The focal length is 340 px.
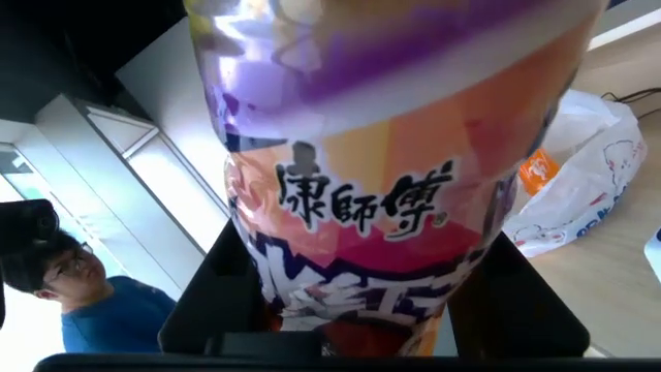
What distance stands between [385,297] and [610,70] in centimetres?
88.9

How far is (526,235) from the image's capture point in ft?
1.593

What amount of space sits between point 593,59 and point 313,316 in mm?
895

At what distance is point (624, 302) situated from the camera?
0.352m

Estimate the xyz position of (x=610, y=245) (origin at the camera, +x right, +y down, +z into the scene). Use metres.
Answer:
(0.350, 0.071, 0.422)

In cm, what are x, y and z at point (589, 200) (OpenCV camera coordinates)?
(35.0, 1.7, 45.7)

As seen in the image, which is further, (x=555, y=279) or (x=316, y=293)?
(x=555, y=279)

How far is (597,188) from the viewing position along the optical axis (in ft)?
1.489

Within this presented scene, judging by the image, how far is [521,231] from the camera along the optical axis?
489mm

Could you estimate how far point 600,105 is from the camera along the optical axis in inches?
20.00

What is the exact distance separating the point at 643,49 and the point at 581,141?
202 mm

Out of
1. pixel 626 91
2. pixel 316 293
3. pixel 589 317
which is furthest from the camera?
pixel 626 91

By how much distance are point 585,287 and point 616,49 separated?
53.2 centimetres

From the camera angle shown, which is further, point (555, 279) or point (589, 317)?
point (555, 279)

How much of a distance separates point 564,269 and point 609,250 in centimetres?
5.5

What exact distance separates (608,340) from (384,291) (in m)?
0.390

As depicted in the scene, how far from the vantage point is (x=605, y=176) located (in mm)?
453

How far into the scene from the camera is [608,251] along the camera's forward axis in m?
0.417

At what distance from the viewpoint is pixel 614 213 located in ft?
1.518

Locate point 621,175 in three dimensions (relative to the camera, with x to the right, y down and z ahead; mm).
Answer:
(391, -18, 453)

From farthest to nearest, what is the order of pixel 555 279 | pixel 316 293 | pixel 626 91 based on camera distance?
1. pixel 626 91
2. pixel 555 279
3. pixel 316 293

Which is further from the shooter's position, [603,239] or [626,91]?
[626,91]

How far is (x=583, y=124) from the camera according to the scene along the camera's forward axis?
0.601 meters
